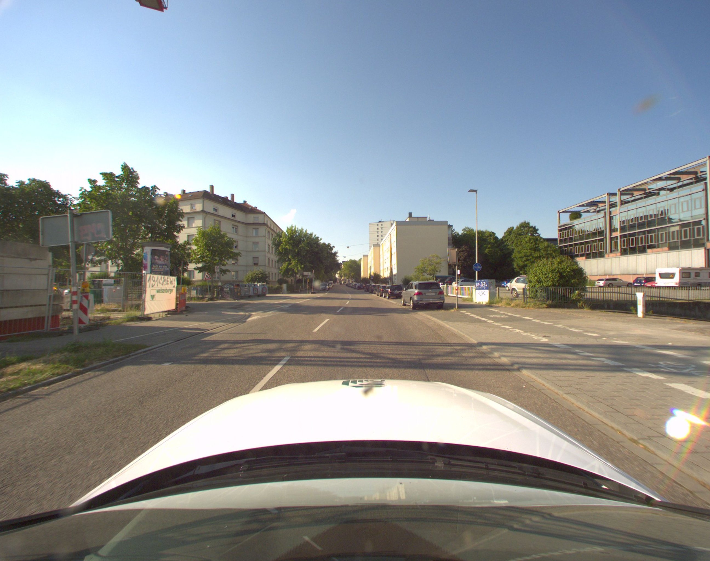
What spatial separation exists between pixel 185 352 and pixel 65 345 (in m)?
2.64

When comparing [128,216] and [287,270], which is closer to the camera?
[128,216]

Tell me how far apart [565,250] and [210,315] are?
70097 mm

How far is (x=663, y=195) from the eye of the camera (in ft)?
129

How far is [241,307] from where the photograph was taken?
61.5ft

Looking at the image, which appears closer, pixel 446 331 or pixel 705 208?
pixel 446 331

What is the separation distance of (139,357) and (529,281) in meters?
18.6

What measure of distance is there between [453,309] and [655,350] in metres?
9.60

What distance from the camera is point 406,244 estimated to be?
206 feet

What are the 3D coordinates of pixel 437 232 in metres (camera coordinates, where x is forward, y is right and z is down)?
(63.06, 18.45, -10.82)

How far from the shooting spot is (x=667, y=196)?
128ft

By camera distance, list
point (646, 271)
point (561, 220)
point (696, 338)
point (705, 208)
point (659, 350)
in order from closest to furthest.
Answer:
point (659, 350), point (696, 338), point (705, 208), point (646, 271), point (561, 220)

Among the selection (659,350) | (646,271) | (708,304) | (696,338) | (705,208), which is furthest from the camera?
(646,271)

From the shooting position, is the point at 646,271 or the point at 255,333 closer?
the point at 255,333

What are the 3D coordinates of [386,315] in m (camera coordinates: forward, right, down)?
(13.35, 1.32, 1.80)

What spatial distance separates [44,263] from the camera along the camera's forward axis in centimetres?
936

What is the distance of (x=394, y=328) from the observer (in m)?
8.96

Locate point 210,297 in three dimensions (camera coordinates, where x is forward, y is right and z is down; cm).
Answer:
(2967, -1672, 208)

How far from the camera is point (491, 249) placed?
61.8m

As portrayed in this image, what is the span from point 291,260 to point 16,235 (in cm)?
2763

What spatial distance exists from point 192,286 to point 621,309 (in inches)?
1698

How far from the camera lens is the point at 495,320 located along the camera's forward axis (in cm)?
1091

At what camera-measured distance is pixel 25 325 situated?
371 inches
